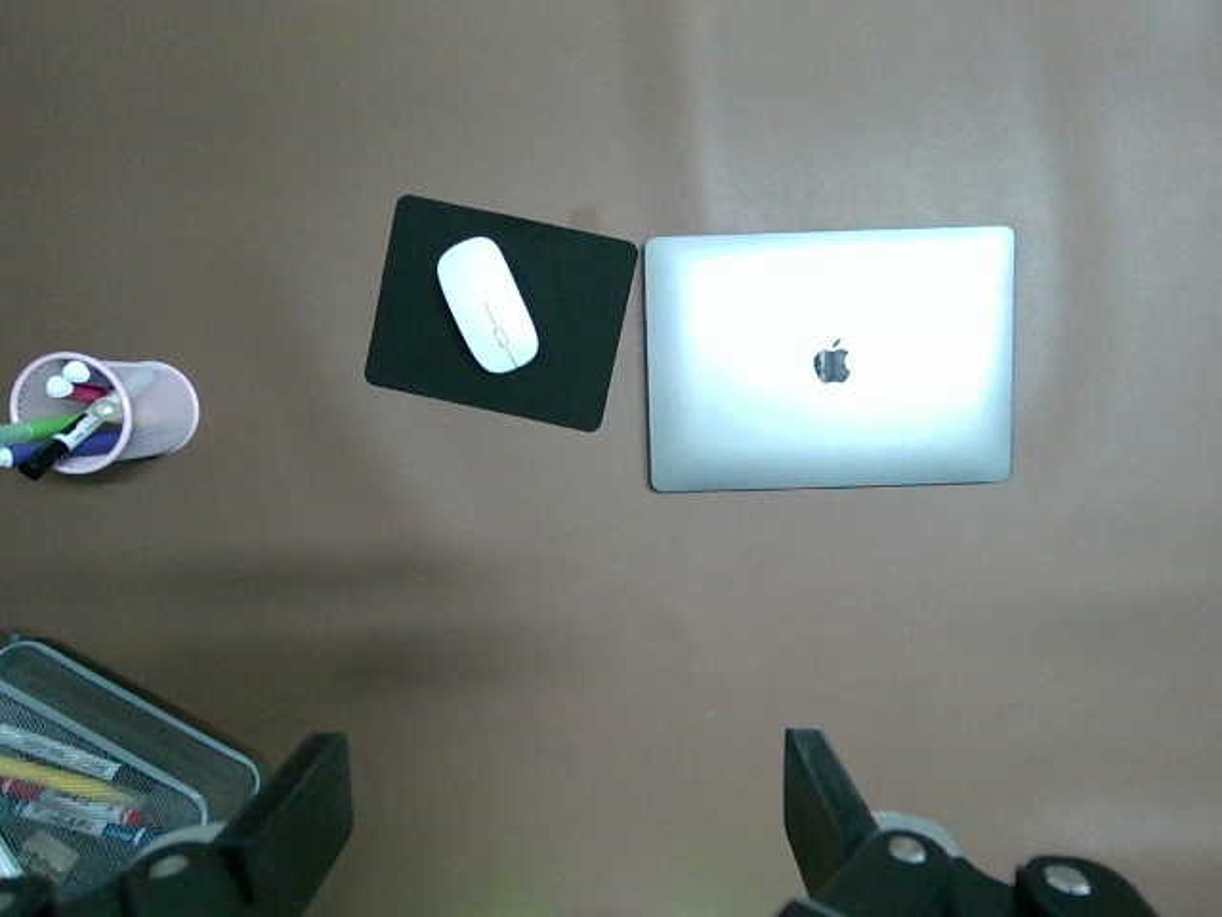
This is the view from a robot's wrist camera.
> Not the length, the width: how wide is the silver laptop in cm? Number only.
21.1
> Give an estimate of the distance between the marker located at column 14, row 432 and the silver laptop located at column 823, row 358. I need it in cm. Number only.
61.7
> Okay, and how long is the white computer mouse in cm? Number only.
11.4
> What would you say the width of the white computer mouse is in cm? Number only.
5.6
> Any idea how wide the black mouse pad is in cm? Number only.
20.7
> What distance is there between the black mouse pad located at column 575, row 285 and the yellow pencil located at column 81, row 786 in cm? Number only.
59.9
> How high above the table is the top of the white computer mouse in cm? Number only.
2.2
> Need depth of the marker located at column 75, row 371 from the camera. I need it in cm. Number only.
52.5
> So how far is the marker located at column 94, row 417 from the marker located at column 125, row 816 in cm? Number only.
34.6
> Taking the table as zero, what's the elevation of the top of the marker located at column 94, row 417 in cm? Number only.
12.7
